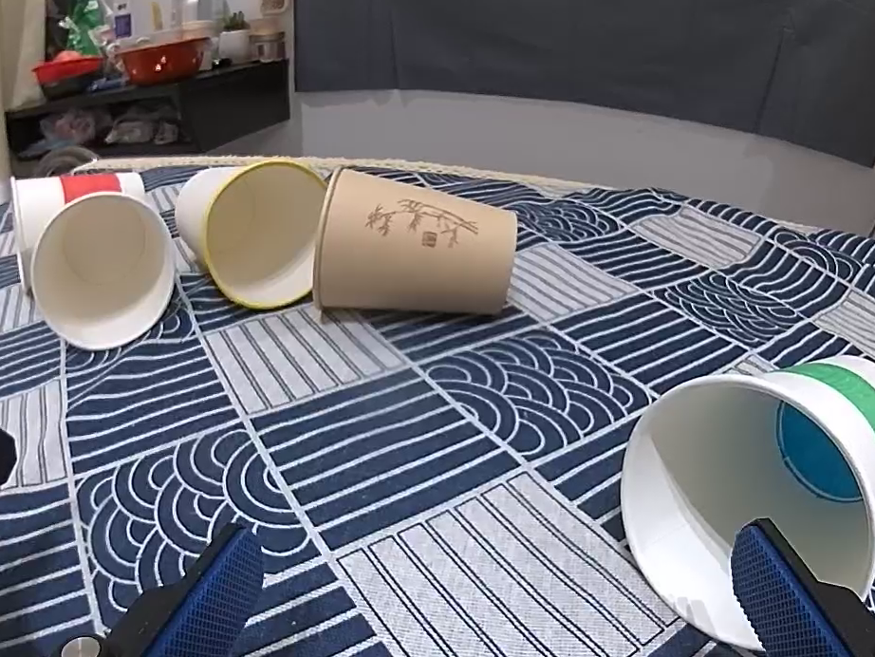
<question>With left and right reversed by mistake, which of the yellow-rimmed cup at <246, 222> or the brown cup at <394, 244> would be picked as 'the one on the left'?</question>
<answer>the brown cup</answer>
<question>If a caption for this image read 'the yellow-rimmed cup at <246, 222> is on the right, the brown cup at <394, 244> is on the left', would the caption contain an error?</question>
<answer>yes</answer>
